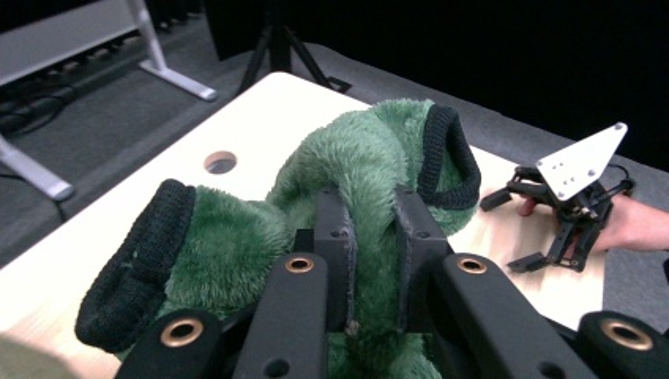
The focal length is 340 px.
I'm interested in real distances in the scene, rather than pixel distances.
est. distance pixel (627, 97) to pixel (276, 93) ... 1.08 m.
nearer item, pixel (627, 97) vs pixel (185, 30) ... Pixel (627, 97).
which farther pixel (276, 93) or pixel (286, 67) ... Pixel (286, 67).
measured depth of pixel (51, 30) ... 1.37 m.
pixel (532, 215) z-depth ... 0.47 m.
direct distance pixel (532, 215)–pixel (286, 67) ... 1.53 m.
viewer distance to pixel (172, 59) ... 1.92 m.
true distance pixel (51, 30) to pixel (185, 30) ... 0.87 m.
